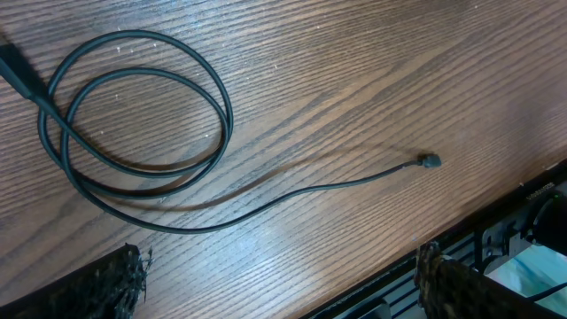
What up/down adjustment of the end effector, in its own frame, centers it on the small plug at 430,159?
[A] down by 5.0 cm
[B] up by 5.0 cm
A
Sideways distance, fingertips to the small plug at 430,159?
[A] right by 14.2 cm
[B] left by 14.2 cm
A
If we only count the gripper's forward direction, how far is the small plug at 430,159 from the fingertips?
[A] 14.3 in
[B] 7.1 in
B
